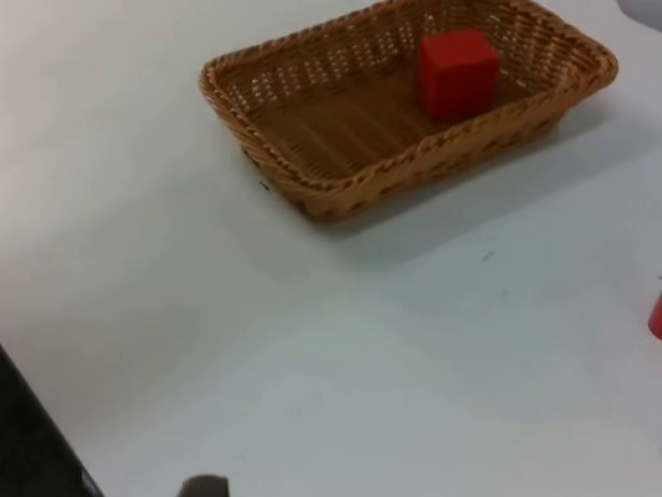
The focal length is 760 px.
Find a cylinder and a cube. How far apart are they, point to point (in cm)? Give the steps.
Cylinder: pixel (655, 315), depth ≈ 48.4 cm
Cube: pixel (457, 74), depth ≈ 59.3 cm
Gap in the image plane ≈ 21.1 cm
Depth gap = 59.3 - 48.4 = 10.9 cm
Distance = √(gap in the image plane² + depth gap²) = √(21.1² + 10.9²) = 23.7 cm
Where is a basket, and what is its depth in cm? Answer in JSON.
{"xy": [250, 130], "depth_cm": 55.6}
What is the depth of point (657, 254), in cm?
53.7
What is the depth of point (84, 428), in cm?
46.6
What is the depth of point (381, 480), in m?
0.43
